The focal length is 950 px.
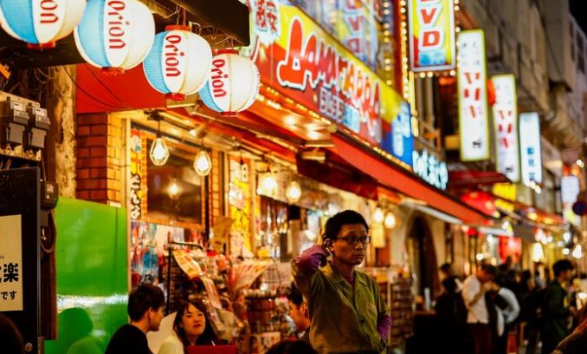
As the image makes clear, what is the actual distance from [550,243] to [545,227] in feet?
23.1

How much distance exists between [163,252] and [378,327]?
4.95m

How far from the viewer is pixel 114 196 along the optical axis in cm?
1047

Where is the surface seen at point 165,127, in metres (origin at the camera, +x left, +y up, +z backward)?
(1.59, 0.61, -11.74)

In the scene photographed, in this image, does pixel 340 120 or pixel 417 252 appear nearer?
pixel 340 120

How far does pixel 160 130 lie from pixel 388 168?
4.74 meters

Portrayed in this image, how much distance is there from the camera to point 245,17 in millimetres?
9218

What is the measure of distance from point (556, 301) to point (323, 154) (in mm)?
5224

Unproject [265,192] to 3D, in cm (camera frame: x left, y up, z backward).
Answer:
(43, -23, -1444)

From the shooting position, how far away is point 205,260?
1136 cm

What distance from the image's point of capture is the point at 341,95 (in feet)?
53.1

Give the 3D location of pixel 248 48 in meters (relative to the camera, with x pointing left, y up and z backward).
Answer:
(0.58, 1.63, -12.02)

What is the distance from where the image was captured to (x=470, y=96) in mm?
26672

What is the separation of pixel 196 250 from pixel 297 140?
1915 millimetres

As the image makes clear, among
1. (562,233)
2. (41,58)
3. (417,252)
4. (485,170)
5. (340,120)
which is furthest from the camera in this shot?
(562,233)

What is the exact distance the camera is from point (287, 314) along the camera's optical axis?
1269cm

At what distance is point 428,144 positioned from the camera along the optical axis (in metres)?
26.4

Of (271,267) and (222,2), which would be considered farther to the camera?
(271,267)

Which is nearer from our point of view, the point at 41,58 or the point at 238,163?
the point at 41,58

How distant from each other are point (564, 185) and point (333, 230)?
41.8 metres

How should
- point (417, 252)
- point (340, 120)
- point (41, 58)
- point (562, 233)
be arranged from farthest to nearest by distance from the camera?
point (562, 233) > point (417, 252) > point (340, 120) > point (41, 58)

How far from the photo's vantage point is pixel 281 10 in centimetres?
1368

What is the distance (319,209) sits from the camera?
17.4m
